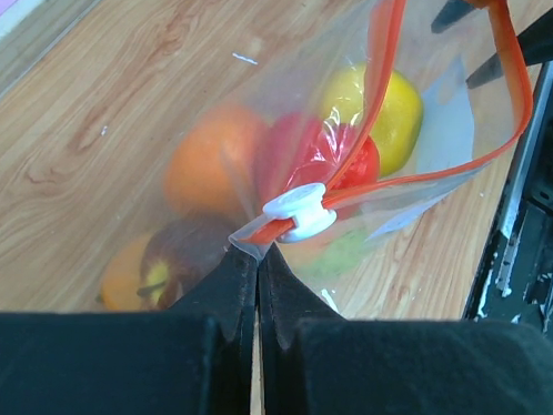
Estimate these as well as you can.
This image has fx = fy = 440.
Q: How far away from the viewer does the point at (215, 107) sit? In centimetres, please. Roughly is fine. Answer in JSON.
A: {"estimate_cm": 39}
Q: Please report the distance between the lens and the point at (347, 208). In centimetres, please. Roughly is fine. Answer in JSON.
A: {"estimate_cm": 15}
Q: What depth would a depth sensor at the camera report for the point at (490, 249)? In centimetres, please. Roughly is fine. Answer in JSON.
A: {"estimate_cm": 43}
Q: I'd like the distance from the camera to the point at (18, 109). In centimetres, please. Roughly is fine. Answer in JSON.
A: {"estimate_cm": 35}
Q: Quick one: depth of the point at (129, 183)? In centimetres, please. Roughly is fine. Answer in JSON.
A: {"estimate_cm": 36}
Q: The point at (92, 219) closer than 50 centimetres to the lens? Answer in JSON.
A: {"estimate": true}
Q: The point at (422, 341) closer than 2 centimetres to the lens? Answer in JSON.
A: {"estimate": false}
